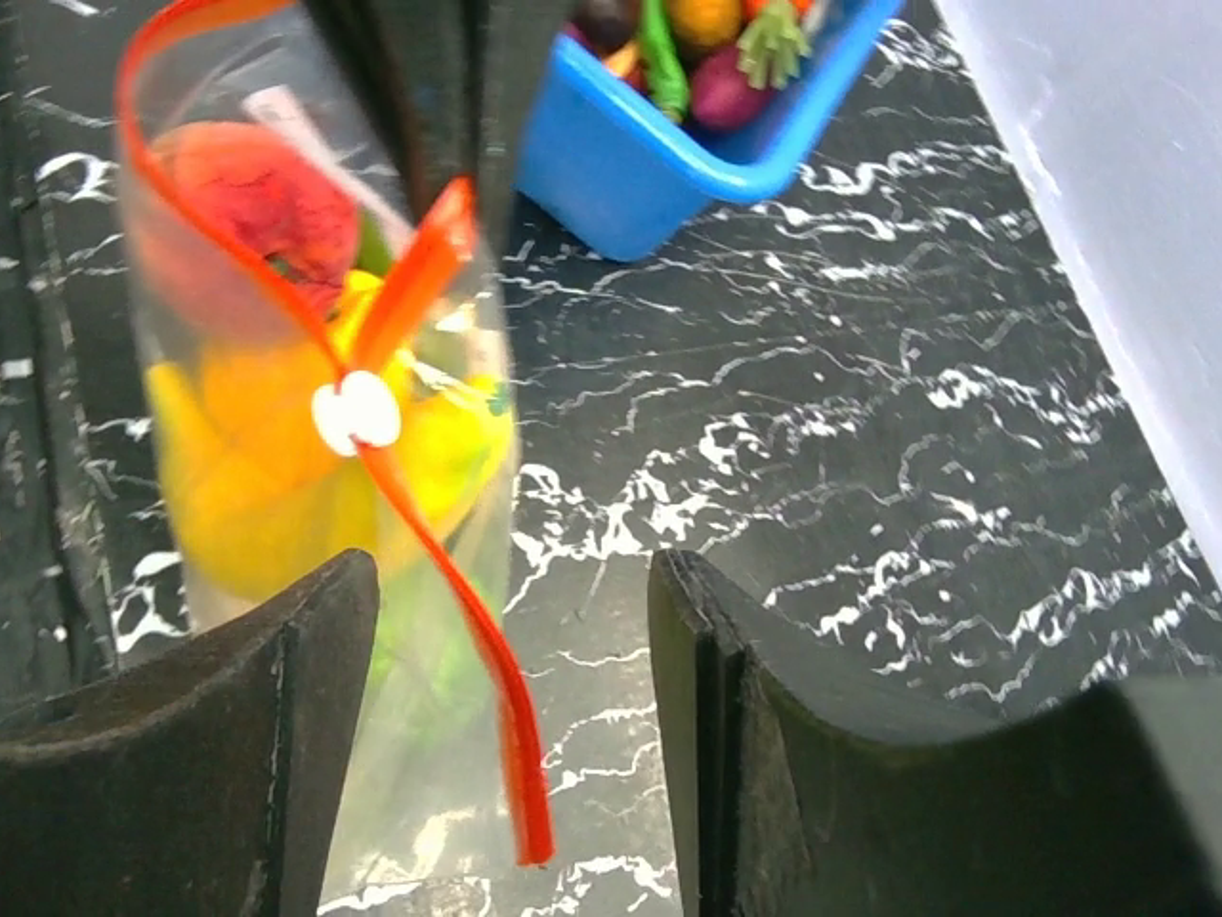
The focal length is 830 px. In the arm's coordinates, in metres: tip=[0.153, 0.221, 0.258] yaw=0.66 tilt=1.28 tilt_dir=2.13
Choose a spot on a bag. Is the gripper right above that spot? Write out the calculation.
Bag: pixel (321, 367)
Spot straight below the gripper: (346, 703)
Offset right in the picture: about -0.035 m
Offset up in the picture: about 0.048 m
Picture right, in the arm's axes = (cos(yaw), sin(yaw)) = (cos(0.66), sin(0.66)) = (0.790, 0.613)
Picture up, in the arm's axes = (-sin(yaw), cos(yaw)) = (-0.613, 0.790)
Move = offset right * picture right + offset up * picture up = -0.035 * (0.790, 0.613) + 0.048 * (-0.613, 0.790) = (-0.057, 0.016) m
New position = tip + move = (0.153, 0.221) + (-0.057, 0.016) = (0.096, 0.237) m
Length of the move = sqrt((-0.057)^2 + 0.016^2) = 0.059 m
Lined up (within 0.02 m)? 0.059 >= 0.02, so no
